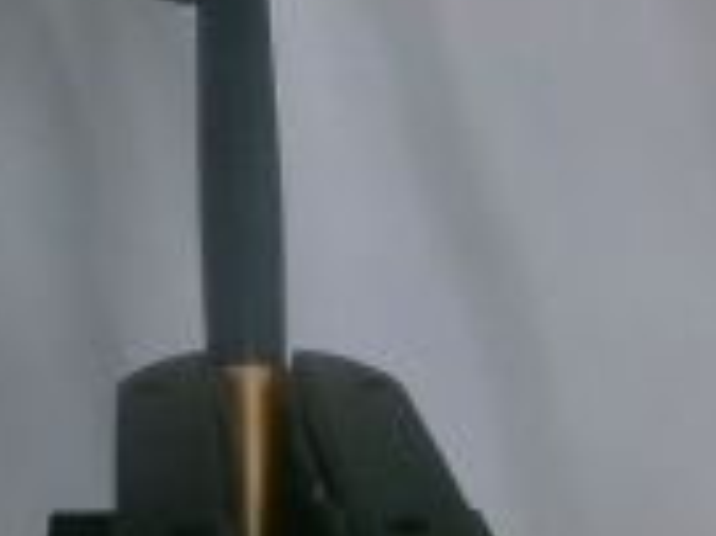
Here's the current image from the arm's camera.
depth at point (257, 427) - 9.7 centimetres
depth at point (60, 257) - 17.3 centimetres
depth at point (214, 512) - 7.8 centimetres
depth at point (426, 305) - 18.1 centimetres
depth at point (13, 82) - 17.5 centimetres
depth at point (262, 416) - 9.7 centimetres
